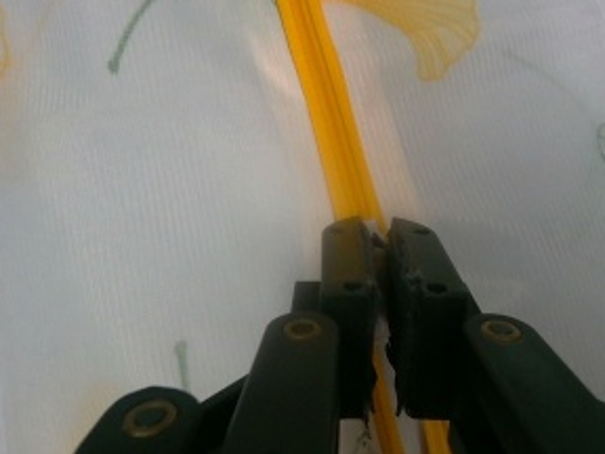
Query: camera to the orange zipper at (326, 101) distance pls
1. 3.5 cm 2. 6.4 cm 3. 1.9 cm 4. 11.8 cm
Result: 4.
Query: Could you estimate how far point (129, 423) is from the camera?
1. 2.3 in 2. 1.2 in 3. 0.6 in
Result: 1.
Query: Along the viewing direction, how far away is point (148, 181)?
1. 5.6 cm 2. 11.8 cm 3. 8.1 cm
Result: 2.
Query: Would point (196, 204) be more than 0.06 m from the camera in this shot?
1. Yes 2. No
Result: 1.
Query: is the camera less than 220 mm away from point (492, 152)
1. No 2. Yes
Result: 2.
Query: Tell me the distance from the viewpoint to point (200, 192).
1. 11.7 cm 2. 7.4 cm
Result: 1.
